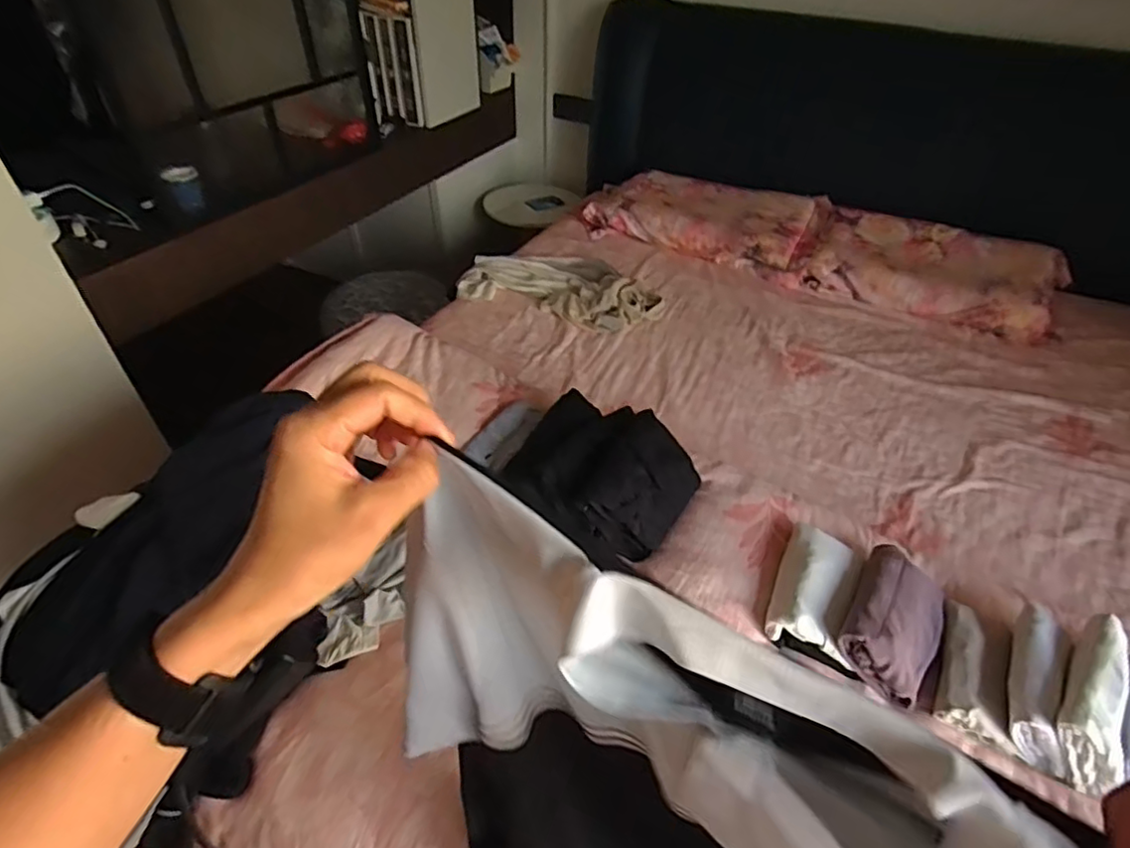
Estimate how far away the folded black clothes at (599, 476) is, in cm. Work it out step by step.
Endpoints: (541, 417), (676, 523)
True span ~ 29.4 cm
Span in the image = sqrt((676 - 541)**2 + (523 - 417)**2) = 172 px
Focal length ~ 610 px
Depth = focal length * true span / span in the image = 610 * 29.4 / 172 = 104.3 cm
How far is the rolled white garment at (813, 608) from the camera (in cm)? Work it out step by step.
Endpoints: (796, 524), (854, 675)
True span ~ 24.5 cm
Span in the image = sqrt((854 - 796)**2 + (675 - 524)**2) = 162 px
Depth = focal length * true span / span in the image = 610 * 24.5 / 162 = 92.3 cm
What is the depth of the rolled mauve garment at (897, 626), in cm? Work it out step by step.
Endpoints: (916, 565), (873, 689)
True span ~ 18.8 cm
Span in the image = sqrt((916 - 873)**2 + (689 - 565)**2) = 131 px
Depth = focal length * true span / span in the image = 610 * 18.8 / 131 = 87.5 cm
